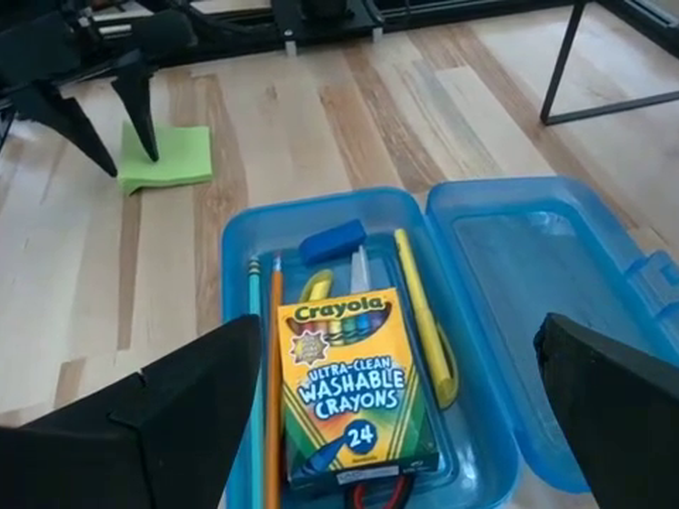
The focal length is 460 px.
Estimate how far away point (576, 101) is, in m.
0.475
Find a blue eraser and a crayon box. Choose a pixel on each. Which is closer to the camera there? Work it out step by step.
Blue eraser: at (335, 242), depth: about 34.3 cm
Crayon box: at (358, 430), depth: about 22.4 cm
Depths: 22.4 < 34.3
Closer: crayon box
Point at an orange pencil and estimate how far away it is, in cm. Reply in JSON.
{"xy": [273, 402], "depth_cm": 25.8}
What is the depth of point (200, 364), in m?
0.076
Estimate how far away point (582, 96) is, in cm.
48.1
